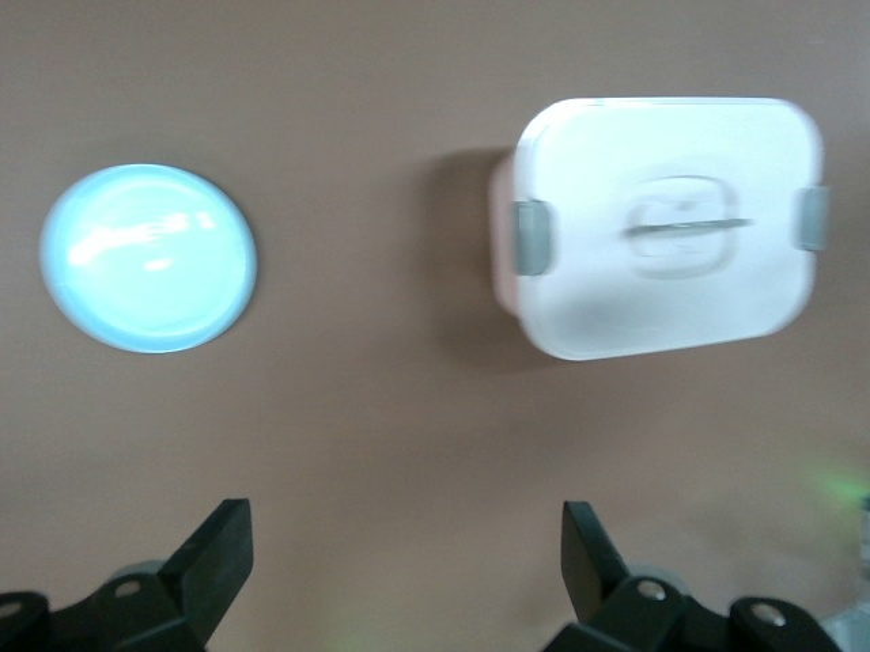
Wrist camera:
Compute the x-y correction (end-effector frame, no approach) needed to point the gripper at the white rounded-rectangular lidded box at pixel (666, 224). Use centimetres. Reply in plain English. -> Adjust 22.6 cm right and 13.4 cm up.
Measured only along the gripper's pointing direction, how far away from the fingertips is the white rounded-rectangular lidded box at pixel (666, 224) (centimetres)? Reply in plain English. -> 34.9 cm or so.
